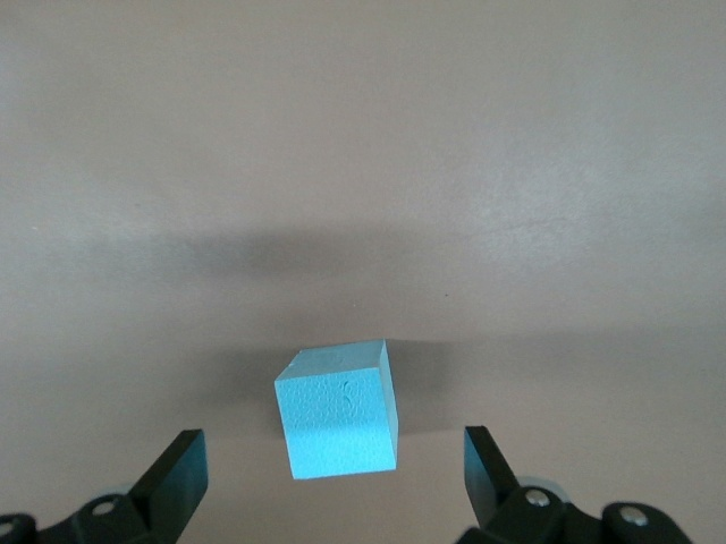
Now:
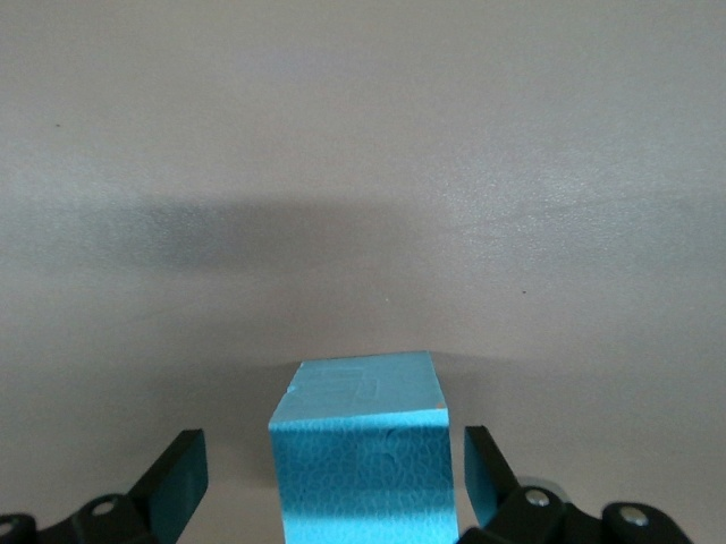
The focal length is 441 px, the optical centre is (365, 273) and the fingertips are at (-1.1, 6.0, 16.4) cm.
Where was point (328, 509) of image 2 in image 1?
[312, 431]
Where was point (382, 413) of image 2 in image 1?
[341, 371]
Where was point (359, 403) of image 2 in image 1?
[330, 368]
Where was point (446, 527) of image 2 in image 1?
[383, 438]
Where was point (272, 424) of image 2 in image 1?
[277, 381]
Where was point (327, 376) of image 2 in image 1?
[314, 357]
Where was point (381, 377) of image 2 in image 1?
[348, 355]
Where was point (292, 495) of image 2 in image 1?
[289, 424]
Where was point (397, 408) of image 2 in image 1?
[350, 368]
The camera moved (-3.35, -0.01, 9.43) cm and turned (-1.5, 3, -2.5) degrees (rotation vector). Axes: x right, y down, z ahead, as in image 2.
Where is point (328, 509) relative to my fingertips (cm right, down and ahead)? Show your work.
In image 1: (312, 431)
Lens distortion: small
Without the rotation = (312, 431) rotated by (1.5, -3, 2.5) degrees = (282, 416)
Shift in y = 416 - 509 = -93 px
Pixels from centre = 416 - 273 = 143 px
Depth = (focal length * move down - pixels from centre * move ahead) / shift = (441 * (-0.01) - 143 * 9.43) / (-93) = (-4.41 - 1348.49) / (-93) = -1352.9 / (-93) = 14.5 cm
Right of the camera = (x - centre x) * depth / focal length = (328 - 365) * 14.5 / 441 = -1.2 cm
Down from the camera = (y - centre y) * depth / focal length = (509 - 273) * 14.5 / 441 = 7.8 cm
Offset = (right, down, depth) - fingertips = (-1.2, 7.8, 14.5) - (-1.1, 6.0, 16.4) = (-0.1, 1.8, -1.9) cm
Between the fingers? maybe
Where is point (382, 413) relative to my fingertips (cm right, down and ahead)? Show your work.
In image 1: (341, 371)
Lens distortion: small
Without the rotation = (341, 371) rotated by (1.5, -3, 2.5) degrees = (314, 358)
Shift in x = 314 - 382 = -68 px
Pixels from centre = 314 - 365 = -51 px
Depth = (focal length * move right - pixels from centre * move ahead) / shift = (441 * (-3.35) - (-51) * 9.43) / (-68) = (-1477.35 - (-480.93)) / (-68) = -996.42 / (-68) = 14.7 cm
Right of the camera = (x - centre x) * depth / focal length = (382 - 365) * 14.7 / 441 = 0.6 cm
Down from the camera = (y - centre y) * depth / focal length = (413 - 273) * 14.7 / 441 = 4.7 cm
Offset = (right, down, depth) - fingertips = (0.6, 4.7, 14.7) - (-1.1, 6.0, 16.4) = (1.7, -1.3, -1.7) cm
Between the fingers? maybe
